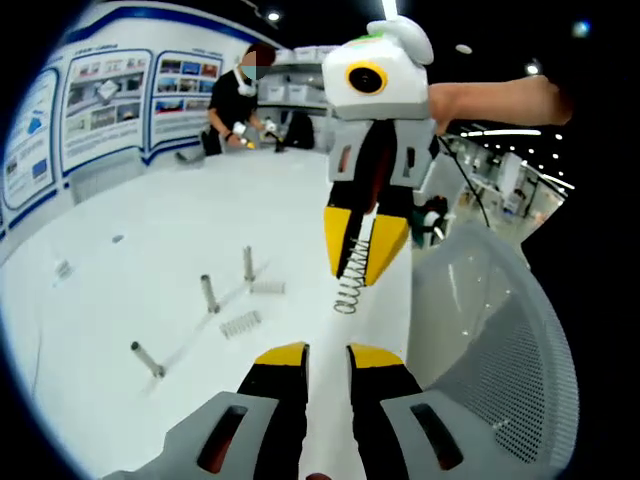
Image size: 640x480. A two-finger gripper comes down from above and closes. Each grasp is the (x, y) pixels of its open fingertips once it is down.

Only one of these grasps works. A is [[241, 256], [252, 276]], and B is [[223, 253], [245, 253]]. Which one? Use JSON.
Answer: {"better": "A", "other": "misses"}

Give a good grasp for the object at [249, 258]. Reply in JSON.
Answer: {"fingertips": [[234, 265], [261, 265]]}

